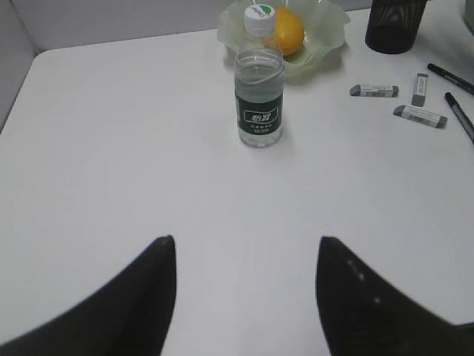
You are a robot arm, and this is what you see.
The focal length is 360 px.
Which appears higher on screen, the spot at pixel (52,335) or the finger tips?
the finger tips

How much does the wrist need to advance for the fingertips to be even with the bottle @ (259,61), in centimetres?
31 cm

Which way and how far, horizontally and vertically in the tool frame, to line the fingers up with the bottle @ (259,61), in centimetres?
2 cm to the right and 4 cm up

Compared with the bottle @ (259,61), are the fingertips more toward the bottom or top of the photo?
bottom

